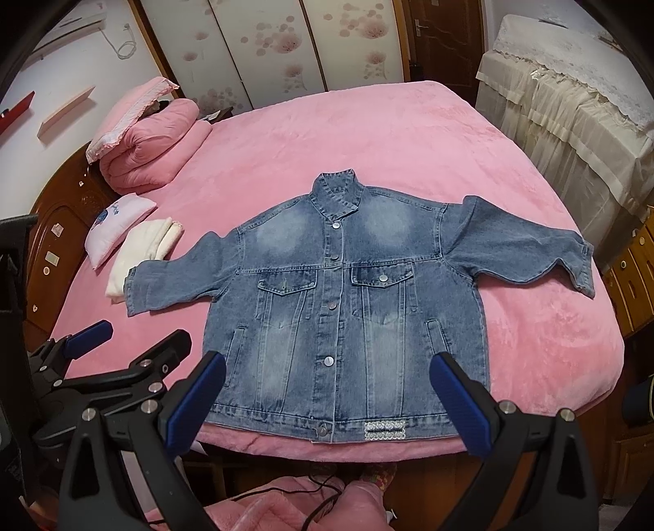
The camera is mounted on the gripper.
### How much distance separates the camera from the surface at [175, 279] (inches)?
22.9 inches or so.

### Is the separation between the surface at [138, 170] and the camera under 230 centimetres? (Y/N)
Y.

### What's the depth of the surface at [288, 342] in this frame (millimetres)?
About 435 millimetres from the camera.

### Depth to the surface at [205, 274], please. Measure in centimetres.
About 56.5 centimetres from the camera.

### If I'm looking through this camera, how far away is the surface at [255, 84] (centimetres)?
It's about 159.7 centimetres away.

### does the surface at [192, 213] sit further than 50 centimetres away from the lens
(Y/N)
Y.

